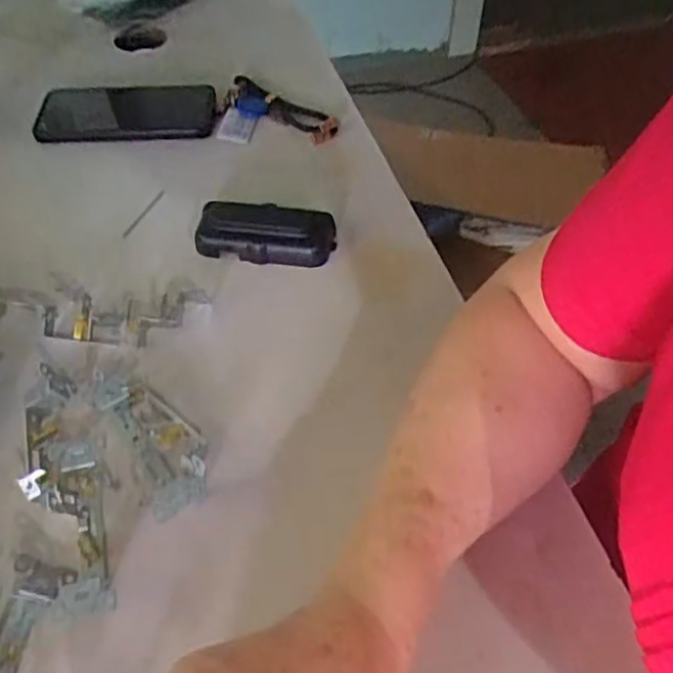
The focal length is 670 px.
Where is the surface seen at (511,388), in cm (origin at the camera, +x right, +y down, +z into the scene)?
(9.6, 2.8, 36.4)

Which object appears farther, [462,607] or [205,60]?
[205,60]

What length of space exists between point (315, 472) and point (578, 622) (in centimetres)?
16.4

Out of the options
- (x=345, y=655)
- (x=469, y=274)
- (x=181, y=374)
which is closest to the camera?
(x=345, y=655)

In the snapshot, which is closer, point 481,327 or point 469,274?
point 481,327

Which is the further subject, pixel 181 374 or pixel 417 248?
pixel 417 248

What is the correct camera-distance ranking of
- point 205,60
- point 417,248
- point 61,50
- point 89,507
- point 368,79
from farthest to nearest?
point 368,79 → point 205,60 → point 61,50 → point 417,248 → point 89,507

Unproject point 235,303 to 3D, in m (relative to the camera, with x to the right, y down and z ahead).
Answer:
(-0.076, -0.025, 0.501)

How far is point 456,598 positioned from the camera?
1.141ft

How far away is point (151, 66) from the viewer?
744 millimetres

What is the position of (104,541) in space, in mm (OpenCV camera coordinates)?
(-131, 116, 377)

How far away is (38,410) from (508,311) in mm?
303

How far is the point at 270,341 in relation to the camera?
478mm

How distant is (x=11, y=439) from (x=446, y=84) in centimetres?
254.7

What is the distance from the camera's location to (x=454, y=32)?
2335 mm

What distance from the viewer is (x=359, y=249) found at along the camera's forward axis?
53.6 centimetres

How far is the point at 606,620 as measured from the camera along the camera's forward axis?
35.1 centimetres

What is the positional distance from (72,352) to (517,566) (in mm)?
318

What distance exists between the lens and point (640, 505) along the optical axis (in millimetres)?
256

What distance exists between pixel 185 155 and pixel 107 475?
1.086ft

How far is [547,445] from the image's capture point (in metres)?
0.37

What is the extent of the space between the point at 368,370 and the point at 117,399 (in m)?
0.17

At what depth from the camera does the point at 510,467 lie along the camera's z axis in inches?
13.67
